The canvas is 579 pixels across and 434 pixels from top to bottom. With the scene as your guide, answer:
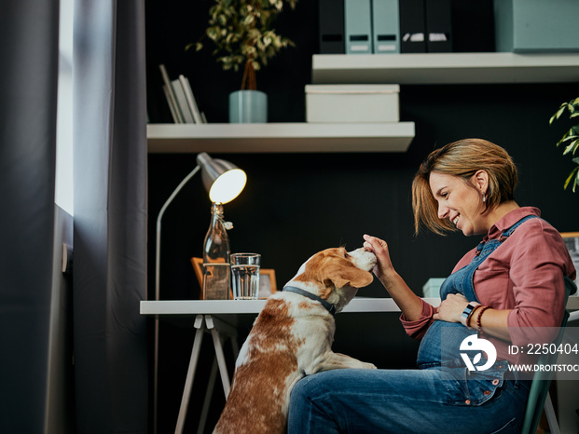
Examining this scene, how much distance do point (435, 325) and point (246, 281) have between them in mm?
875

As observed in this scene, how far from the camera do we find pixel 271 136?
2.75 meters

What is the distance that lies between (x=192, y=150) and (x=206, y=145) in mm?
113

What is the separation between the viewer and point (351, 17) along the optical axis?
2.82 metres

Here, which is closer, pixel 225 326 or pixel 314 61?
pixel 225 326

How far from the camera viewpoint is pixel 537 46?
2.76 m

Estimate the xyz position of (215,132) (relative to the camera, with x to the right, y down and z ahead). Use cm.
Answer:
(-32, -37, 275)

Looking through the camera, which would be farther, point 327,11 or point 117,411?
point 327,11

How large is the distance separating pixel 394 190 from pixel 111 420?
166cm

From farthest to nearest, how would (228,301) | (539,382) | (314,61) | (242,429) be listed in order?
(314,61)
(228,301)
(242,429)
(539,382)

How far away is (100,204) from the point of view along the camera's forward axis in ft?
6.79

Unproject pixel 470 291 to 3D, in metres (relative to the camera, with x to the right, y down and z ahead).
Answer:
(0.44, 0.18, 1.53)

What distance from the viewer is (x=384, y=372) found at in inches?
55.7

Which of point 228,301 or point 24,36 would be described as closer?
point 24,36

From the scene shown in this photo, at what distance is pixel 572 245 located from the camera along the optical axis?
8.87ft

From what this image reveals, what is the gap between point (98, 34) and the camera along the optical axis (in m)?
2.16

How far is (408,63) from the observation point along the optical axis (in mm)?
2807

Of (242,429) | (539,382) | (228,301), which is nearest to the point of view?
(539,382)

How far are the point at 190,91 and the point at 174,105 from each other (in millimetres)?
96

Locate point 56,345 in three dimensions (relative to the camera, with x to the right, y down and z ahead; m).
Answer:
(-0.73, 0.41, 1.96)

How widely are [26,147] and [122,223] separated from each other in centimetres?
70

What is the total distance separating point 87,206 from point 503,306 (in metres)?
1.35

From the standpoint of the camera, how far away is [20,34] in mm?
1606
